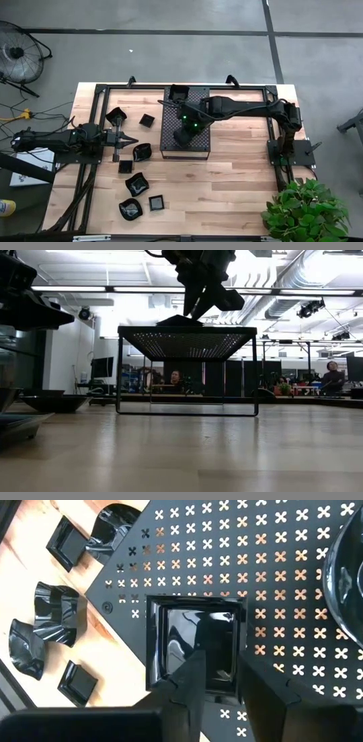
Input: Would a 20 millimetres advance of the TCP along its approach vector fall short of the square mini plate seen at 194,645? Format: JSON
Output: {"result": true}
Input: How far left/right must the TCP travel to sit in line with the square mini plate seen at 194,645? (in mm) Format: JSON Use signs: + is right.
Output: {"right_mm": -16}
